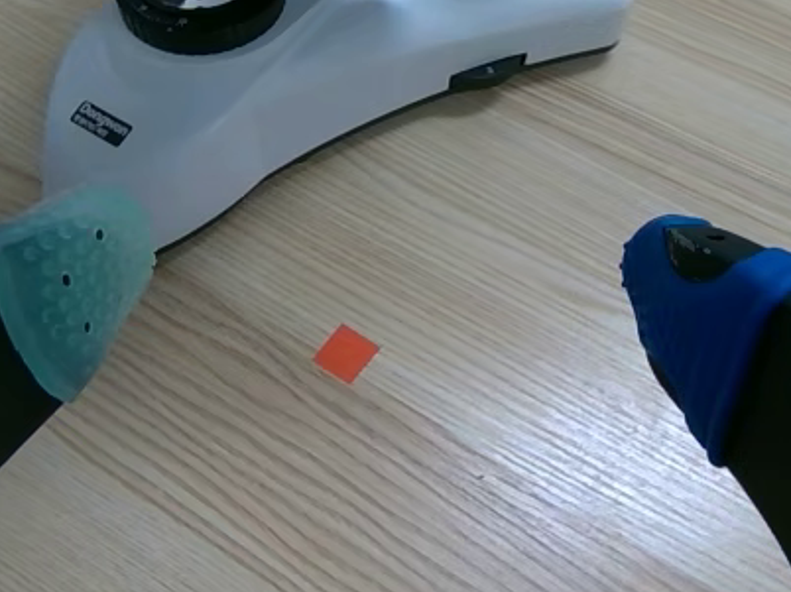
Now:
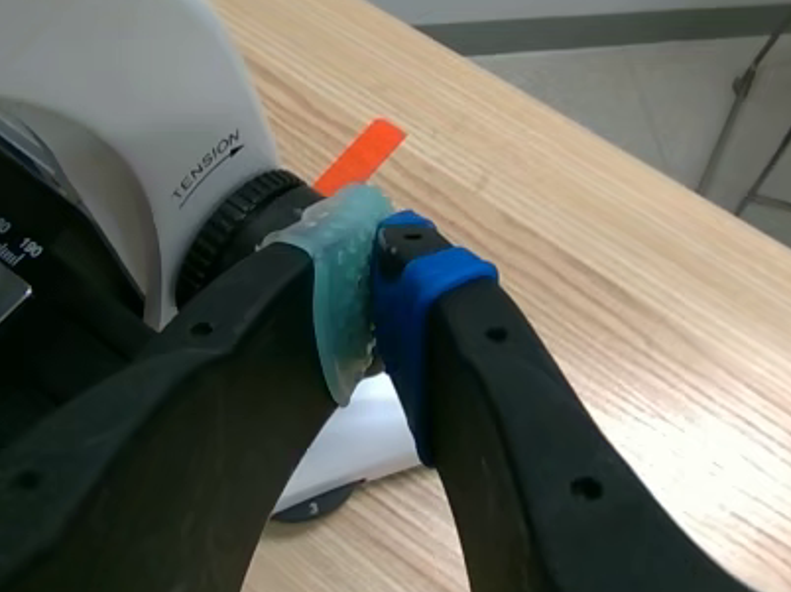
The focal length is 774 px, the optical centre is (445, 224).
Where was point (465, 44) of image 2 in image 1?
hidden
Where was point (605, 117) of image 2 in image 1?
hidden
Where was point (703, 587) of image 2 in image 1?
on the gripper
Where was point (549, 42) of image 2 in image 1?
out of view
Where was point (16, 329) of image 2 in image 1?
out of view
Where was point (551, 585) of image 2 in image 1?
on the gripper
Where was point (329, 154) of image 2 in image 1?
out of view
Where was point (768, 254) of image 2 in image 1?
out of view
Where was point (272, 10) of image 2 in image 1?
out of view
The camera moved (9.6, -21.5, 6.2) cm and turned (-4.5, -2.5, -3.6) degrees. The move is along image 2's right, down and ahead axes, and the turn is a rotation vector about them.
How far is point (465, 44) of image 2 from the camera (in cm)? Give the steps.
Match in image 1: hidden, so can't triangulate
Depth by eye ~ 137.3 cm
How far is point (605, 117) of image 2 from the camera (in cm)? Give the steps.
Match in image 1: hidden, so can't triangulate
Depth by eye ~ 137.5 cm
